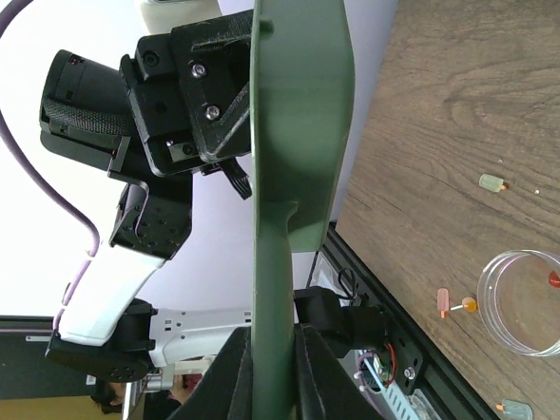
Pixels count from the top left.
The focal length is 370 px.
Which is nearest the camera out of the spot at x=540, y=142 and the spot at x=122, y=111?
spot at x=122, y=111
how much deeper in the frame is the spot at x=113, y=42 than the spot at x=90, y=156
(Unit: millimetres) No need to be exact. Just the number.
327
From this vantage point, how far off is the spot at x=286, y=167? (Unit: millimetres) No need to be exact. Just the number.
97
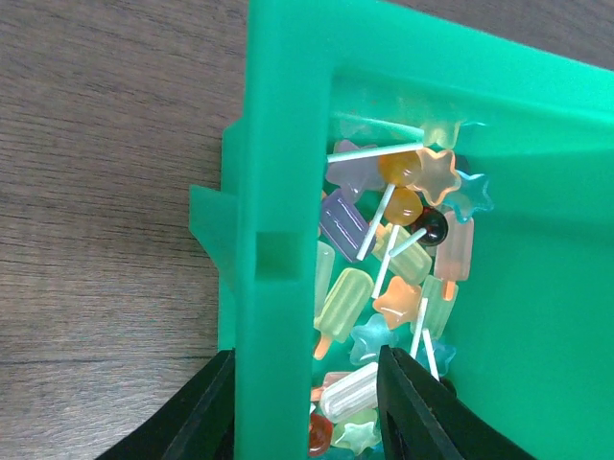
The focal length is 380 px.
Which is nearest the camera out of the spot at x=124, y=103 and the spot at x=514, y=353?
spot at x=124, y=103
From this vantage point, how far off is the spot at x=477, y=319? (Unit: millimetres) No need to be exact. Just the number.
151
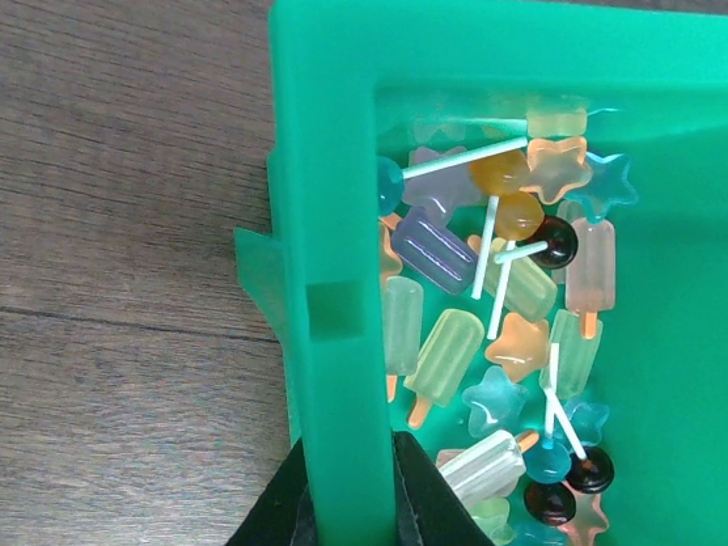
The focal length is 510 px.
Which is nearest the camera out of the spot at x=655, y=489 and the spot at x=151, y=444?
spot at x=151, y=444
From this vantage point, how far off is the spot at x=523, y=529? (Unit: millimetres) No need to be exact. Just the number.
160
